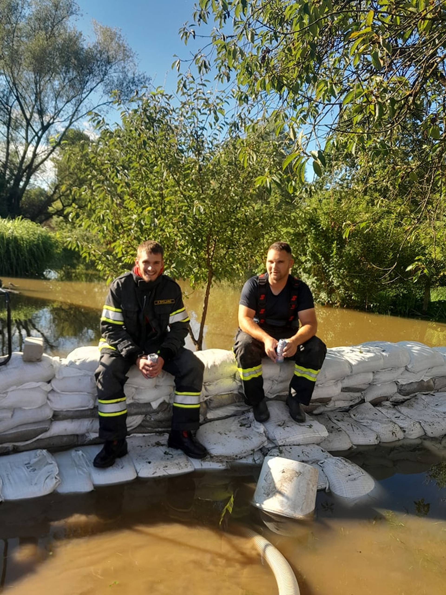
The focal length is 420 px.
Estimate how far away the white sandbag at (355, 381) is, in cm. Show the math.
Edges: (341, 382), (372, 380)
Real span ~ 26.9 cm
Apparent span = sqrt((372 - 341)**2 + (382 - 380)**2) = 31 px
Distance = focal length * real span / apparent span = 420 * 26.9 / 31 = 364.5 cm
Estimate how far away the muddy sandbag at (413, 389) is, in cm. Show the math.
Edges: (396, 391), (434, 384)
Real span ~ 35.4 cm
Apparent span = sqrt((434 - 396)**2 + (391 - 384)**2) = 39 px
Distance = focal length * real span / apparent span = 420 * 35.4 / 39 = 381.2 cm
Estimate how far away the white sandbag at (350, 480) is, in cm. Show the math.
Edges: (321, 461), (366, 495)
Real span ~ 36.9 cm
Apparent span = sqrt((366 - 321)**2 + (495 - 461)**2) = 56 px
Distance = focal length * real span / apparent span = 420 * 36.9 / 56 = 276.8 cm
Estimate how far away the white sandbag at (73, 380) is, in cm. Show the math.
Edges: (50, 382), (95, 385)
Real span ~ 29.8 cm
Apparent span = sqrt((95 - 50)**2 + (385 - 382)**2) = 45 px
Distance = focal length * real span / apparent span = 420 * 29.8 / 45 = 278.1 cm
